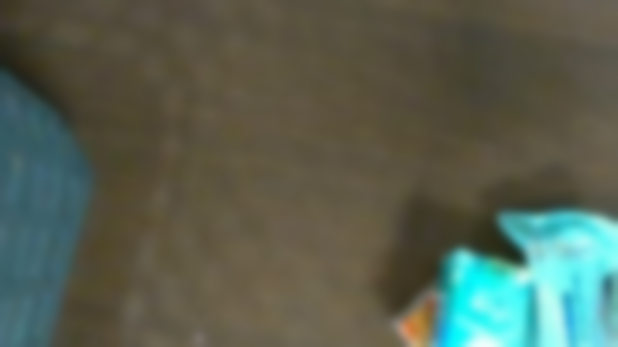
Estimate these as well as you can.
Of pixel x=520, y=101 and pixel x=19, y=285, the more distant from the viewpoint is pixel x=520, y=101.
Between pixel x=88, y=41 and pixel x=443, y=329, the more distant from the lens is pixel x=88, y=41.
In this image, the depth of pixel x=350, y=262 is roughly 15.2 inches.
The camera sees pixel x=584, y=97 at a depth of 15.2 inches.
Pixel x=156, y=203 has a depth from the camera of 15.9 inches.
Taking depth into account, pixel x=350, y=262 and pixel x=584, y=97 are 7.6 inches apart.
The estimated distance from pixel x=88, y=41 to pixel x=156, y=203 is 4.7 inches.
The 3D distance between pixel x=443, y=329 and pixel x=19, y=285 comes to 9.1 inches.
